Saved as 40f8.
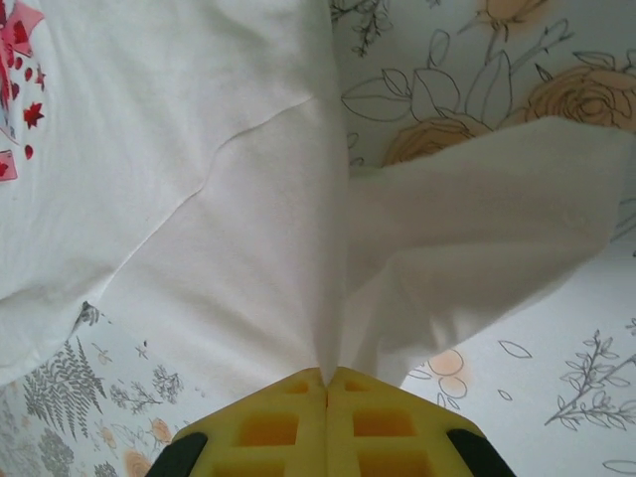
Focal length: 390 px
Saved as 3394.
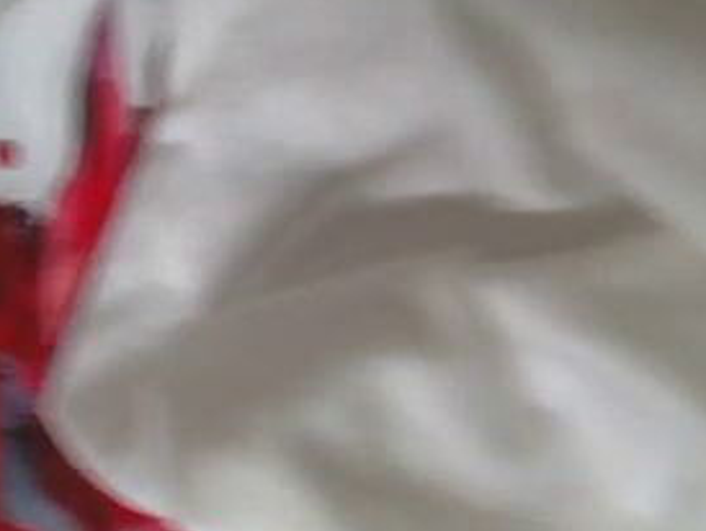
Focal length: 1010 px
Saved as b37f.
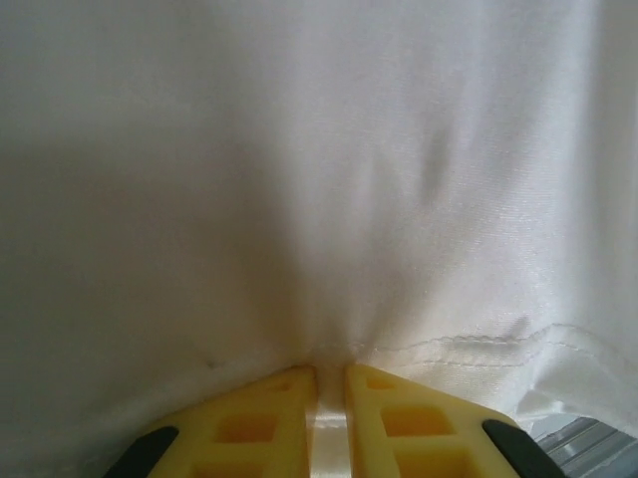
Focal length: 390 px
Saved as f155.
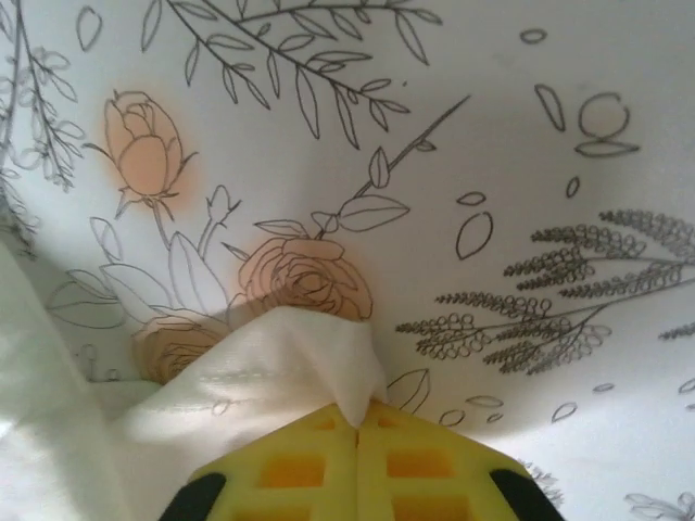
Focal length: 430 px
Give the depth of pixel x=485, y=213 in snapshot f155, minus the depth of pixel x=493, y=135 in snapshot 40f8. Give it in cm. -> -4.9 cm.
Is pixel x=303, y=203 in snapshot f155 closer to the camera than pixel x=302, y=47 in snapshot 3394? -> Yes.
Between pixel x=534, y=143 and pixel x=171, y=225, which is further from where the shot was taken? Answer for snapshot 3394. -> Pixel x=171, y=225.
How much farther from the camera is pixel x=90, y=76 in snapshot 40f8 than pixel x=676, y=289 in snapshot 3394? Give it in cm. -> 3.7 cm.
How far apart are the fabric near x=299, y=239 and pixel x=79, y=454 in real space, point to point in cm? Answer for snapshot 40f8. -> Roughly 31.9 cm.
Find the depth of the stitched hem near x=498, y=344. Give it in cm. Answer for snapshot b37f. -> Roughly 12.4 cm.
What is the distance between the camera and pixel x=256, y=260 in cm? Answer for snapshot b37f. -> Roughly 8.2 cm.
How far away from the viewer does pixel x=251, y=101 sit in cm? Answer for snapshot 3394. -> Roughly 20.4 cm.
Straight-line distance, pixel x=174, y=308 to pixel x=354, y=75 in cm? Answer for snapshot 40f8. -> Roughly 14.1 cm.
